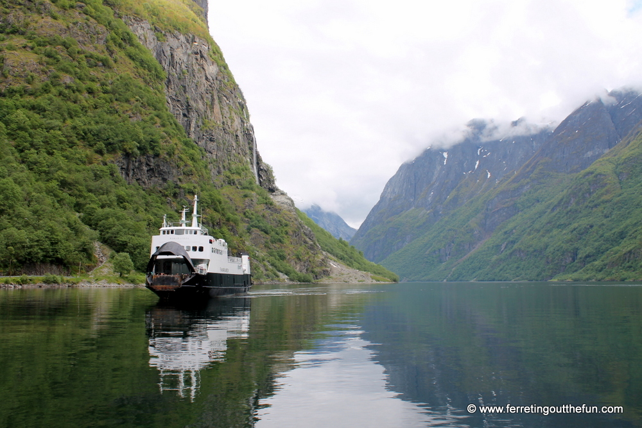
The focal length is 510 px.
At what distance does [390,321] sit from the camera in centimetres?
4612

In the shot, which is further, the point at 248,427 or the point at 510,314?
the point at 510,314

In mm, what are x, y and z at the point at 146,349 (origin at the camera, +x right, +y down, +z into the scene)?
(-9067, 7047, 26719)

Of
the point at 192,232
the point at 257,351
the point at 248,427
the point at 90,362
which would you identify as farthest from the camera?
the point at 192,232

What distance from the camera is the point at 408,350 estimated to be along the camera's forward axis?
93.9 ft

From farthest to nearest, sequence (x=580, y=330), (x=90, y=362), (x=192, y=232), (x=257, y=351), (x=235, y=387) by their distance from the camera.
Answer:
(x=192, y=232) > (x=580, y=330) > (x=257, y=351) > (x=90, y=362) > (x=235, y=387)

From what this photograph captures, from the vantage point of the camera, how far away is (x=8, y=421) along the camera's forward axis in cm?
1464

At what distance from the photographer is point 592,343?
30.8 m

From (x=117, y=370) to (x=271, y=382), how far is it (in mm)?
6614

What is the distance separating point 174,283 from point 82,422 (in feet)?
167

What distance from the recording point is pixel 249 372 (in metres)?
21.6

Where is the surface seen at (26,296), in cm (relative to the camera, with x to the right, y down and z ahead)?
(-3829, 1077, 6681)

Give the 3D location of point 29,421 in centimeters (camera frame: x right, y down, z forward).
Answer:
(-829, 592, 1462)

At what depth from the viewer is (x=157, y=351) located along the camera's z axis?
26016mm

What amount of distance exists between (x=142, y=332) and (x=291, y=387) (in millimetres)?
17875

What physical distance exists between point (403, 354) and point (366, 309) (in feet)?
112

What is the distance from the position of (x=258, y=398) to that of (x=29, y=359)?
12381 mm

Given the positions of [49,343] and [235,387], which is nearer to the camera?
[235,387]

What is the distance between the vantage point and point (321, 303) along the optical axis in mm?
70188

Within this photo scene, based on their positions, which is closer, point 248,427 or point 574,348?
point 248,427

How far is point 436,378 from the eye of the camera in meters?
21.3

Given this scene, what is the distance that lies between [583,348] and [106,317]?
3574 centimetres

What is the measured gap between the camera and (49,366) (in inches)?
861
